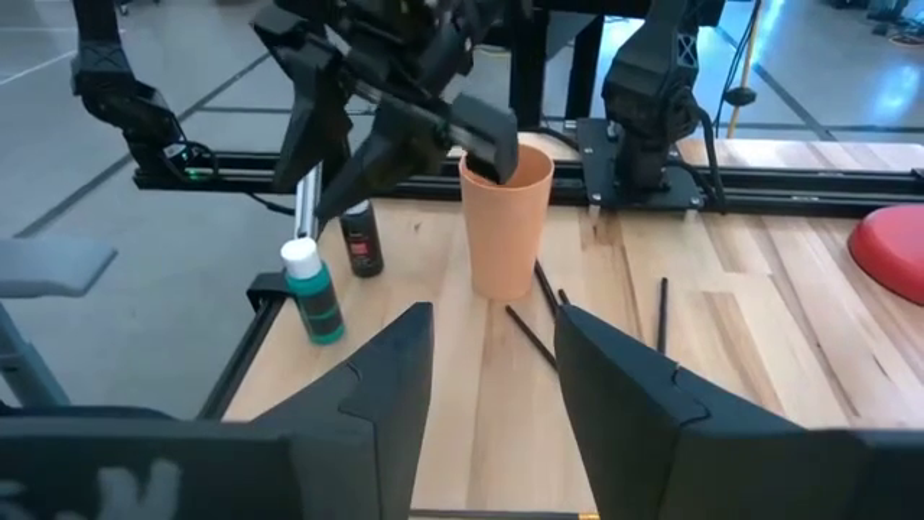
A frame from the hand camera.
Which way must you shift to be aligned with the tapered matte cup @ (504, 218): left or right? Right, judging by the image.
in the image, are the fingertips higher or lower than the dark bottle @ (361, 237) The fingertips are lower in the image.
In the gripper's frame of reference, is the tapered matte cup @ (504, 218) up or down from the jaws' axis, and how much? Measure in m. Move 0.042 m down.
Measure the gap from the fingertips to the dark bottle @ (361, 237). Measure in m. approx 0.345 m
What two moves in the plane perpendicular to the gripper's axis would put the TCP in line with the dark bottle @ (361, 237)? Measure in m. The gripper should go 0.102 m left and 0.076 m down.
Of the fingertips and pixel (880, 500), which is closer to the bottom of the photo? Pixel (880, 500) is closer to the bottom edge than the fingertips.
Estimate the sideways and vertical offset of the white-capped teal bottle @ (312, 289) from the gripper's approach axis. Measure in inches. Move 5.0 in left and 3.7 in down.
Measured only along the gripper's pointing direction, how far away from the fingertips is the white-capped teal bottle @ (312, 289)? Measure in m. 0.241 m along the approach axis.
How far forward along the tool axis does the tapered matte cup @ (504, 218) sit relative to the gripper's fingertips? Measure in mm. About 262 mm along the axis.
